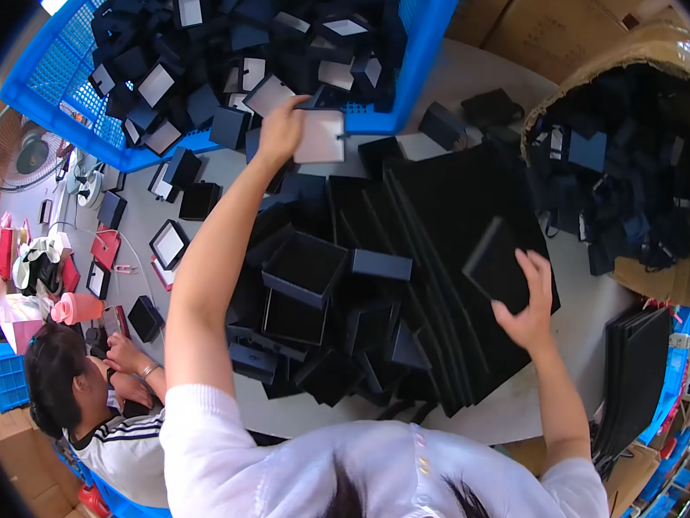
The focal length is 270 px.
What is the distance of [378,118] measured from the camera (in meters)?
0.560

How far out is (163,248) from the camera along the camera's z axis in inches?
21.27

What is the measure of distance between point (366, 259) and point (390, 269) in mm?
37

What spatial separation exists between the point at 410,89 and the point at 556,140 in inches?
14.68

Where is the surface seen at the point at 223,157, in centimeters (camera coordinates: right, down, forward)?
(-30.8, -25.2, 59.2)

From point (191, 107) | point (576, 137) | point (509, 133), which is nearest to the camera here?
point (576, 137)

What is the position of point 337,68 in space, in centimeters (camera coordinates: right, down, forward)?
(-2.6, -43.8, 50.7)

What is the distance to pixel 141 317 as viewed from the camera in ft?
1.699

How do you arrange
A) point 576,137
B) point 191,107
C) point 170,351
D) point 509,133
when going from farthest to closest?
point 509,133, point 191,107, point 576,137, point 170,351

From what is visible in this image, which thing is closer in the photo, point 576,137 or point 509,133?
point 576,137

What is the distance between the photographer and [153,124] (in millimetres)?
458

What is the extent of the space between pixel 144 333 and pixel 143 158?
45.5 centimetres

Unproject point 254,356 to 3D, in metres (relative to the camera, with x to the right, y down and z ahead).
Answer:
(-0.152, 0.159, 0.407)

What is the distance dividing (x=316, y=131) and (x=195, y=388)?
37.6 cm

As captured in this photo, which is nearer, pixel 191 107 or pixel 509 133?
pixel 191 107

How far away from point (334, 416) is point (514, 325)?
1.361ft

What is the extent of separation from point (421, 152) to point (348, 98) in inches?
8.55

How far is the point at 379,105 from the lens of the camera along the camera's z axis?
0.552 metres

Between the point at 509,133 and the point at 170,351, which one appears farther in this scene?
the point at 509,133

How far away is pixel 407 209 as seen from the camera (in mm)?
446

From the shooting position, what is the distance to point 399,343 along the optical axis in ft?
1.506

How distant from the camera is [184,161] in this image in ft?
1.744

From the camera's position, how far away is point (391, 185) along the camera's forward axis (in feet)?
1.495
